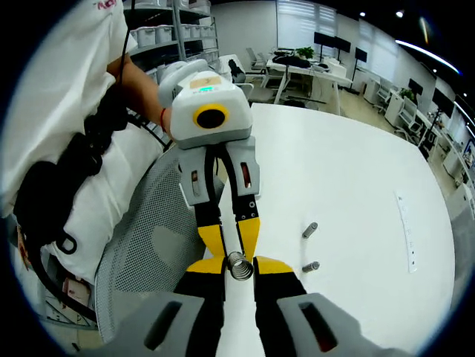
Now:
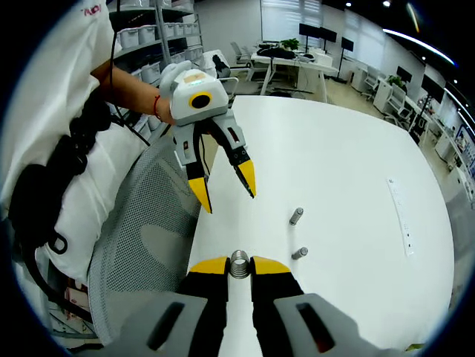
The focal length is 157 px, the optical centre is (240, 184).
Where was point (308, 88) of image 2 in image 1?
[322, 98]
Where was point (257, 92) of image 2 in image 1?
[272, 100]
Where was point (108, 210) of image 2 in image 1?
[122, 212]
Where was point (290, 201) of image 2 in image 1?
[304, 215]
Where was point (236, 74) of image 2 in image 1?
[251, 79]
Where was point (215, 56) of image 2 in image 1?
[231, 61]
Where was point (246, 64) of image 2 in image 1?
[260, 70]
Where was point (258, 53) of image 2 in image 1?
[274, 60]
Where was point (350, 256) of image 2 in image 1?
[357, 270]
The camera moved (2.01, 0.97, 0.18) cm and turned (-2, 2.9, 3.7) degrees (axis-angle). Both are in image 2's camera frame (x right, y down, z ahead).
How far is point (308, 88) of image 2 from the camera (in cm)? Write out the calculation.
Same point in image 1: (322, 98)
Lens distortion: too large to triangulate
Depth ≈ 219.3 cm
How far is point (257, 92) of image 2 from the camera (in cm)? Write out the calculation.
Same point in image 1: (272, 100)
Lens distortion: too large to triangulate
Depth ≈ 171.8 cm
